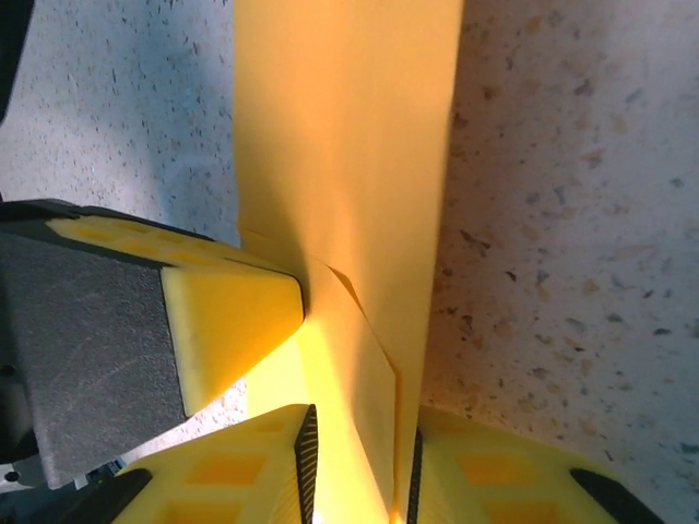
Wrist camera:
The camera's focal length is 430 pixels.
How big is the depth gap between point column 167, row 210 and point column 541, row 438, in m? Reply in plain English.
Relative to the camera, point column 167, row 210 is deeper than point column 541, row 438 by 0.093m.
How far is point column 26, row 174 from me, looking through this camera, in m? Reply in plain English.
From the viewpoint of this photo, point column 26, row 174 is 0.353m away.
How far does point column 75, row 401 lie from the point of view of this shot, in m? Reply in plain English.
Point column 75, row 401 is at a depth of 0.092m.
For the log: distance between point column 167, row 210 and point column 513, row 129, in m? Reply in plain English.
As the crow flies, point column 167, row 210 to point column 513, row 129 is 0.146m.
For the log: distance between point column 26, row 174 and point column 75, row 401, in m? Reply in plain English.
The vector from point column 26, row 174 to point column 75, row 401 has a length of 0.353m.
